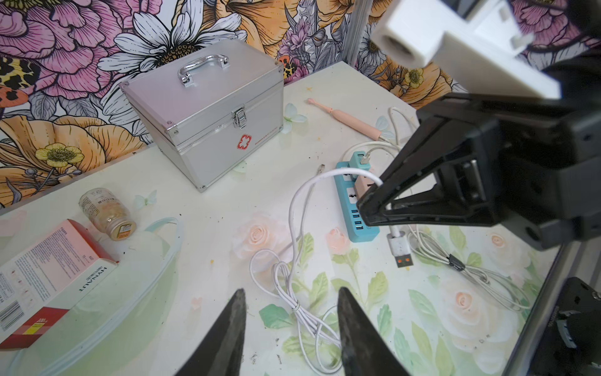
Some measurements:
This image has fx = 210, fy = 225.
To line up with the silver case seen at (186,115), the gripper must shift left.
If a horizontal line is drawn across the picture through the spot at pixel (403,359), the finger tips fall above it.
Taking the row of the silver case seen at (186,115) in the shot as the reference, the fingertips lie below it.
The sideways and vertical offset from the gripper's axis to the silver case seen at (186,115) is 0.166 m to the left and 0.026 m up.
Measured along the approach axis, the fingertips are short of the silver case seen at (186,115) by 0.273 m.
